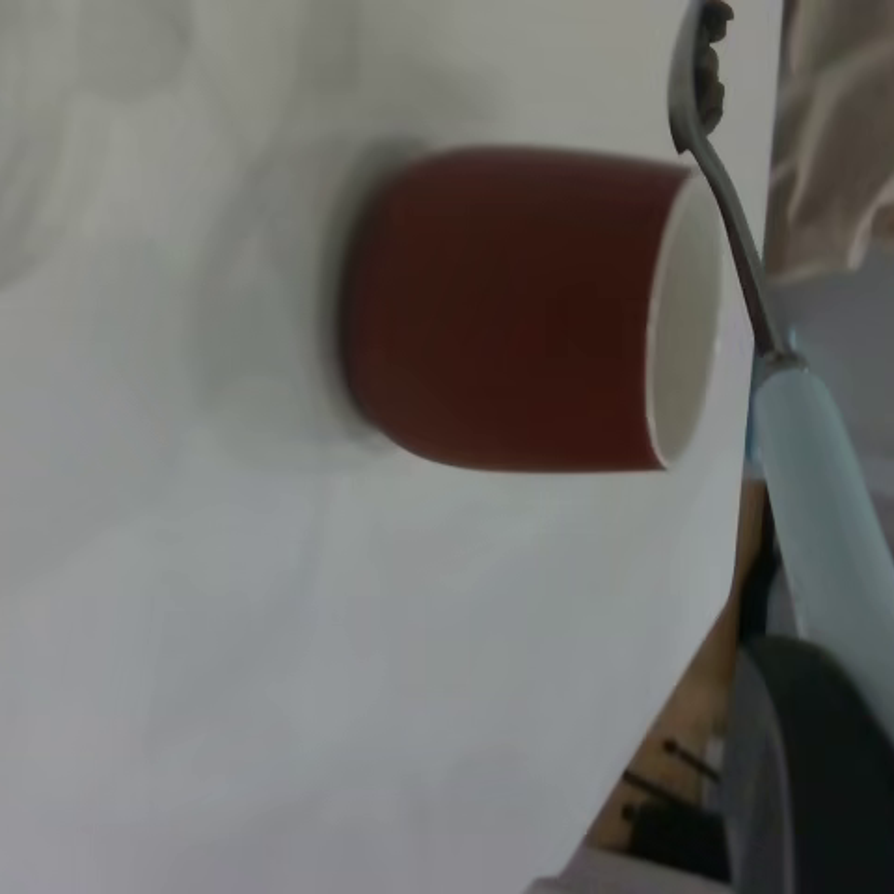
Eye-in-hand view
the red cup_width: 11.5 cm
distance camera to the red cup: 28.8 cm
